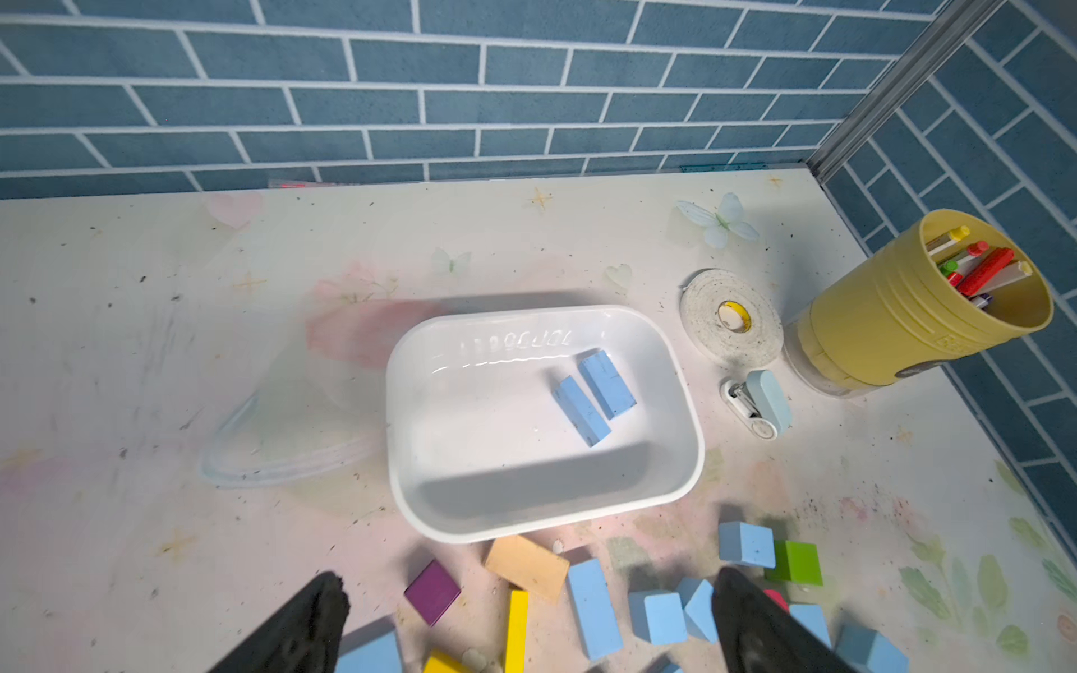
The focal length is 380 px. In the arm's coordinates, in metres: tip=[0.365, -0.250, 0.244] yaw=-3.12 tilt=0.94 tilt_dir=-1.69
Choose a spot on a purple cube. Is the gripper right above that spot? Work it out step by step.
Purple cube: at (432, 592)
Where the gripper would land: (470, 563)
Error right in the image ≈ -0.027 m
Error up in the image ≈ -0.016 m
Image right, in the arm's axes = (cos(yaw), sin(yaw)) = (cos(-3.12), sin(-3.12)) = (-1.000, -0.022)
Image up, in the arm's axes = (-sin(yaw), cos(yaw)) = (0.022, -1.000)
Move = error right × image right + error up × image up = -0.027 × (-1.000, -0.022) + (-0.016) × (0.022, -1.000) = (0.027, 0.017) m
Target = tip + move = (0.365, -0.250) + (0.027, 0.017) = (0.392, -0.233) m
Length of the move = √(0.027² + 0.017²) = 0.032 m
Lined up (within 0.02 m)? 0.032 ≥ 0.02, so no
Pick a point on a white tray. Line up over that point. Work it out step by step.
White tray: at (495, 470)
Where the gripper would land: (470, 563)
Error right in the image ≈ 0.017 m
Error up in the image ≈ 0.068 m
Image right, in the arm's axes = (cos(yaw), sin(yaw)) = (cos(-3.12), sin(-3.12)) = (-1.000, -0.022)
Image up, in the arm's axes = (-sin(yaw), cos(yaw)) = (0.022, -1.000)
Move = error right × image right + error up × image up = 0.017 × (-1.000, -0.022) + 0.068 × (0.022, -1.000) = (-0.016, -0.068) m
Target = tip + move = (0.365, -0.250) + (-0.016, -0.068) = (0.349, -0.318) m
Length of the move = √((-0.016)² + (-0.068)²) = 0.070 m
Lined up already (within 0.02 m)? 0.070 ≥ 0.02, so no
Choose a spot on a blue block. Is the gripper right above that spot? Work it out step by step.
Blue block: at (578, 408)
Where the gripper would land: (470, 563)
Error right in the image ≈ 0.088 m
Error up in the image ≈ 0.117 m
Image right, in the arm's axes = (cos(yaw), sin(yaw)) = (cos(-3.12), sin(-3.12)) = (-1.000, -0.022)
Image up, in the arm's axes = (-sin(yaw), cos(yaw)) = (0.022, -1.000)
Move = error right × image right + error up × image up = 0.088 × (-1.000, -0.022) + 0.117 × (0.022, -1.000) = (-0.085, -0.119) m
Target = tip + move = (0.365, -0.250) + (-0.085, -0.119) = (0.280, -0.369) m
Length of the move = √((-0.085)² + (-0.119)²) = 0.146 m
Lined up (within 0.02 m)? 0.146 ≥ 0.02, so no
